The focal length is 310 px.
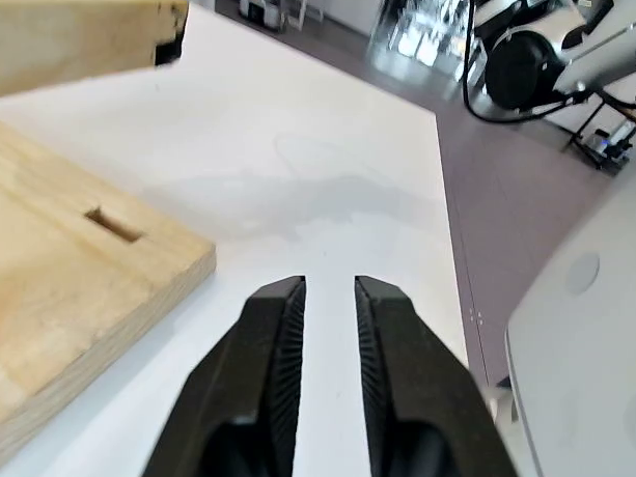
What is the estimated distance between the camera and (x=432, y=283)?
0.279m

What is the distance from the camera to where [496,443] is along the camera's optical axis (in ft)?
0.148

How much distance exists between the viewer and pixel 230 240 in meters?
0.246

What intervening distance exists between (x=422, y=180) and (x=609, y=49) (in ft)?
0.716

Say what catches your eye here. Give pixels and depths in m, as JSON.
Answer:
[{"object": "board", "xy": [61, 293], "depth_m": 0.150}]

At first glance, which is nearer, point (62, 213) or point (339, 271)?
point (62, 213)

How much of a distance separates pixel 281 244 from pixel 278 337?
7.79 inches

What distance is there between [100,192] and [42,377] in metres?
0.120

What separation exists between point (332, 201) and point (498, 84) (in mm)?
178

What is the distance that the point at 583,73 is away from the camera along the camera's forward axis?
0.819 feet

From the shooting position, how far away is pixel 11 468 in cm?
11.6

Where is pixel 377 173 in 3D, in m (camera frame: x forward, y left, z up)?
(0.403, -0.075, 0.081)

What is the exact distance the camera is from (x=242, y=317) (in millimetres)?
69

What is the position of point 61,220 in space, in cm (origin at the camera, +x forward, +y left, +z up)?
(18.1, 14.3, 1.0)

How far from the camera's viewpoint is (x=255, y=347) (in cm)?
6.1

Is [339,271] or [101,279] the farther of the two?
[339,271]

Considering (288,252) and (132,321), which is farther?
(288,252)

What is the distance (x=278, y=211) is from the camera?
0.290 metres
